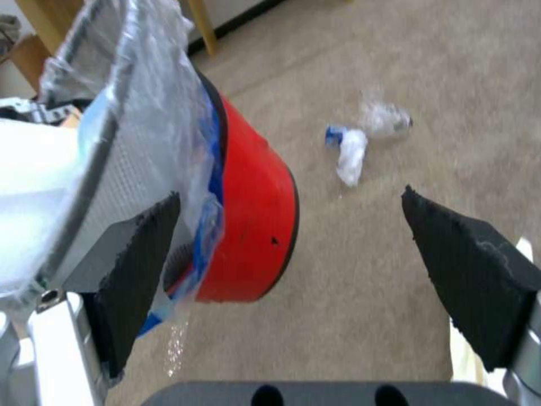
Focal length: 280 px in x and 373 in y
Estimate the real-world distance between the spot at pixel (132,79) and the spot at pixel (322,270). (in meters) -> It's about 0.403 meters.
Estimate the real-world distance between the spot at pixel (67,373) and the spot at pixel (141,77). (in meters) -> It's about 0.154 meters.
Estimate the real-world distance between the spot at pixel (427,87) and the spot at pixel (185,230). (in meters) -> It's about 0.677 meters.
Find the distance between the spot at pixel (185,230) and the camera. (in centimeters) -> Around 19.5 centimeters.
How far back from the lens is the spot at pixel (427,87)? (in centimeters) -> Close to 65.9 centimeters.
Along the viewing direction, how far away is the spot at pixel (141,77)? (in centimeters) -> Close to 17.6 centimeters.
